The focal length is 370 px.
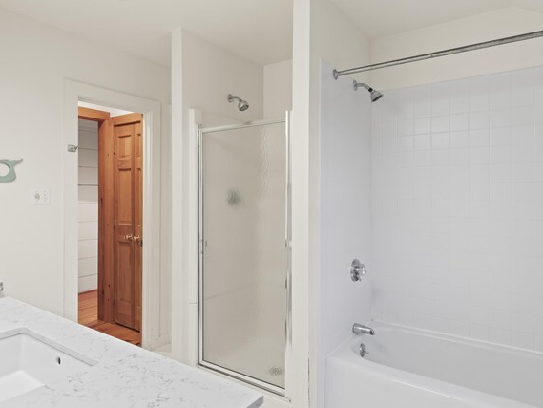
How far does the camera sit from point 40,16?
2300 mm

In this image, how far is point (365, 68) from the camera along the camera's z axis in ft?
6.67

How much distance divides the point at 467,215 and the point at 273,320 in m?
1.38

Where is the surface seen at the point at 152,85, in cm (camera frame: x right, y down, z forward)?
(-102, -101, 313)

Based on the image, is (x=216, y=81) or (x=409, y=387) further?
(x=216, y=81)

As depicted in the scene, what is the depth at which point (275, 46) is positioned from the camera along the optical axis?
2.79 metres

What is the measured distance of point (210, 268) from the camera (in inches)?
101

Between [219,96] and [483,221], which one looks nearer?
[483,221]

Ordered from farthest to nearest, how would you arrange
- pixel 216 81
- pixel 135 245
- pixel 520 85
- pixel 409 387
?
pixel 135 245, pixel 216 81, pixel 520 85, pixel 409 387

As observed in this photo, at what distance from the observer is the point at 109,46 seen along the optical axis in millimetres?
2765

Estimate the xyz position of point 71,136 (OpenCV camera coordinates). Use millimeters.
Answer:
(-1379, -466, 2512)

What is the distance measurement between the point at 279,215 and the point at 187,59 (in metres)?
1.25

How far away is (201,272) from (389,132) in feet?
5.35

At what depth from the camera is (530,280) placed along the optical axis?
2.15m

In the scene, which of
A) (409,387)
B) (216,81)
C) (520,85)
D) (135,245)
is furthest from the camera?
(135,245)

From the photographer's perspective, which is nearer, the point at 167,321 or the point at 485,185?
the point at 485,185

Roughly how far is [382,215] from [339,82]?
99 centimetres

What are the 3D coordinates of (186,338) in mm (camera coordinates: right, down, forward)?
(-584, 925, 2524)

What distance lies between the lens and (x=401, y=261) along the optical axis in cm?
256

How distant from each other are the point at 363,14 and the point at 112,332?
346 cm

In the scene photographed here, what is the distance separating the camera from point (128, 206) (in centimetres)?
363

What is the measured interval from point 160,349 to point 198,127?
1.92m

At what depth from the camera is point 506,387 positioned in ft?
6.88
